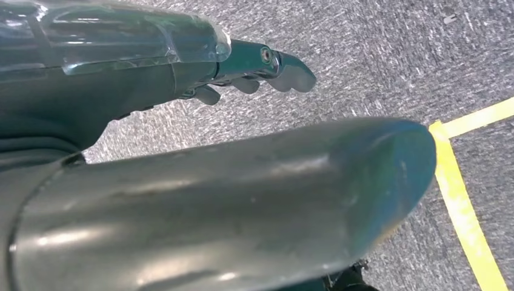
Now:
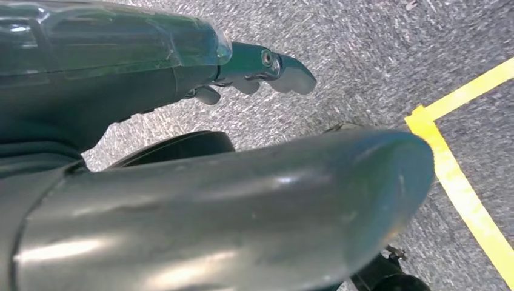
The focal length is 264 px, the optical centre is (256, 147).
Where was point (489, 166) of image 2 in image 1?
[494, 190]
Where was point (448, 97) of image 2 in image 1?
[468, 117]
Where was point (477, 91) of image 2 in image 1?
[497, 116]
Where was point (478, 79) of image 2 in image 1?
[500, 104]
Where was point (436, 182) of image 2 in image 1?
[439, 198]
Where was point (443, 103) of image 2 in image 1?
[462, 122]
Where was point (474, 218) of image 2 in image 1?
[469, 238]
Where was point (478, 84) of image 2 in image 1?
[499, 109]
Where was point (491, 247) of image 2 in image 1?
[480, 267]
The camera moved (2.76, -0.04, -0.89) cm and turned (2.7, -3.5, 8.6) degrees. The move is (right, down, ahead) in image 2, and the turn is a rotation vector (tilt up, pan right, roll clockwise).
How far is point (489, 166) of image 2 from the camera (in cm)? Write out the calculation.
In image 1: (494, 190)
Lens distortion: small
Without the rotation = (494, 190) rotated by (-2.7, 3.5, -8.6) degrees = (532, 166)
Parallax in x = 532 − 489 = 43 px
Pixels from centre = 532 − 256 = 276 px
Depth = (focal length × move right − pixels from centre × move ahead) / parallax = (264 × 2.76 − 276 × (-0.89)) / 43 = (728.64 − (-245.64)) / 43 = 974.28 / 43 = 22.7 cm
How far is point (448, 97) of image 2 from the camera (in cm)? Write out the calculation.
In image 1: (468, 117)
Lens distortion: small
Without the rotation = (468, 117) rotated by (-2.7, 3.5, -8.6) degrees = (488, 94)
Parallax in x = 488 − 448 = 40 px
Pixels from centre = 488 − 256 = 232 px
Depth = (focal length × move right − pixels from centre × move ahead) / parallax = (264 × 2.76 − 232 × (-0.89)) / 40 = (728.64 − (-206.48)) / 40 = 935.12 / 40 = 23.4 cm
